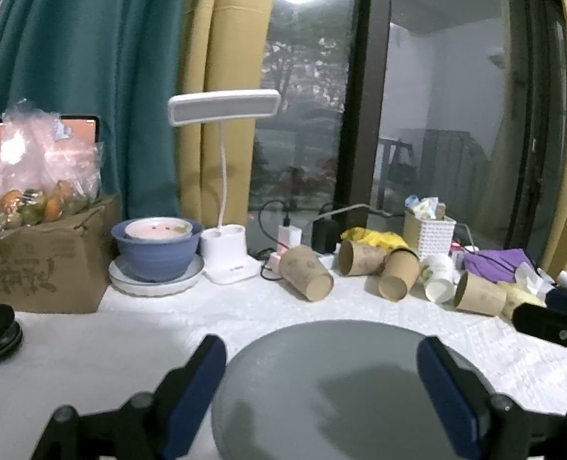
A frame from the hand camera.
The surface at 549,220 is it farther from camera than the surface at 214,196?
Yes.
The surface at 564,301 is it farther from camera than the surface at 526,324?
Yes.
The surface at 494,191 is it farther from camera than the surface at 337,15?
Yes.
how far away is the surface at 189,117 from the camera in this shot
About 37.4 centimetres.
